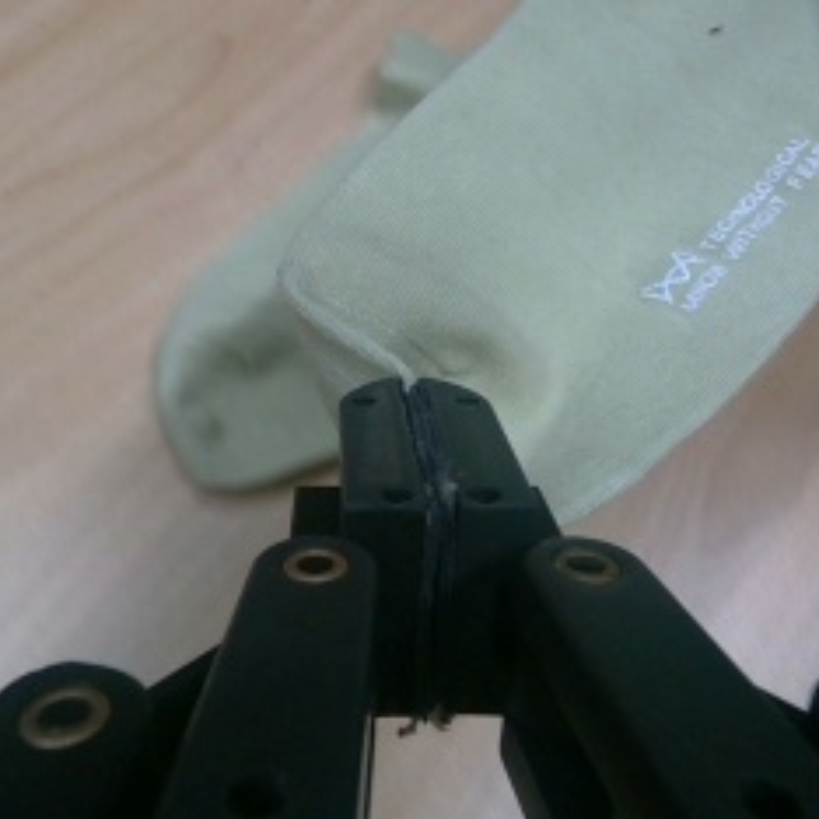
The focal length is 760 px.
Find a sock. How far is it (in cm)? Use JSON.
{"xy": [575, 250], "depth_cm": 13.2}
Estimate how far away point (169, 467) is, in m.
0.201
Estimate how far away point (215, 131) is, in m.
0.253
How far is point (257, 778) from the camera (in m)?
0.050
